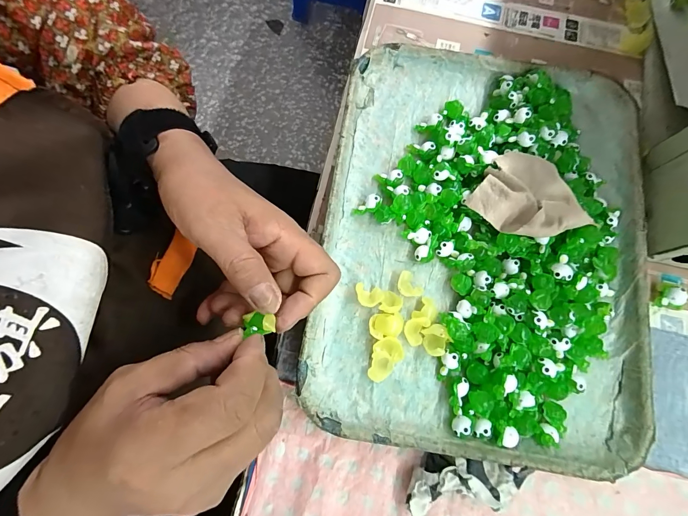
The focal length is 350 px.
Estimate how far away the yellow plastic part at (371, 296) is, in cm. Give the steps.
Edge pixels: (356, 293), (383, 293)
True span ≈ 2.3 cm
Span in pixels = 383 - 356 = 27 px
Distance from the camera = focal length × true span / span in pixels = 350 × 2.3 / 27 = 29.8 cm
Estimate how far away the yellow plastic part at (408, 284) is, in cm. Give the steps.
Edge pixels: (408, 271), (408, 297)
True span ≈ 2.1 cm
Span in pixels = 297 - 271 = 26 px
Distance from the camera = focal length × true span / span in pixels = 350 × 2.1 / 26 = 28.3 cm
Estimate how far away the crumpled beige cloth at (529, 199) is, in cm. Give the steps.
Edge pixels: (504, 153), (593, 224)
True span ≈ 9.2 cm
Span in pixels = √((593 - 504)² + (224 - 153)²) = 114 px
Distance from the camera = focal length × true span / span in pixels = 350 × 9.2 / 114 = 28.2 cm
